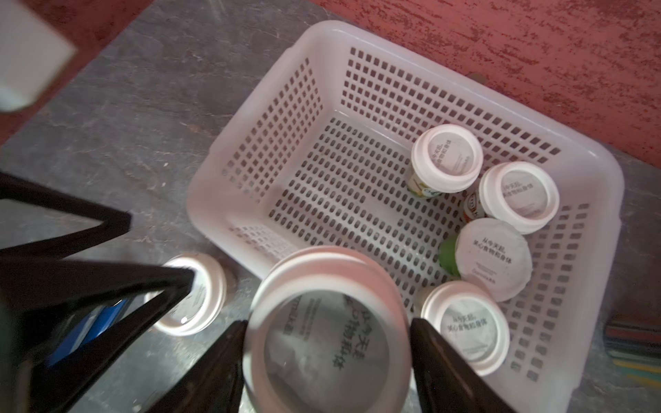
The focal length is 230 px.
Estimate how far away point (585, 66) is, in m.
0.303
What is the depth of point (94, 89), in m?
0.379
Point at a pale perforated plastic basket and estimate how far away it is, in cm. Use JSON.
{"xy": [301, 177], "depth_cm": 32.8}
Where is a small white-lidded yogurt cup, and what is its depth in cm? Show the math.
Pixel: (446, 154)
Edges: (442, 192), (451, 124)
Size in pixels = √((451 − 442)² + (192 − 124)²) = 69 px
Physical size ≈ 7.2 cm
Depth = focal length × physical size ÷ size in pixels = 230 × 7.2 ÷ 69 = 24.0 cm
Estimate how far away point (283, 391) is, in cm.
8.8
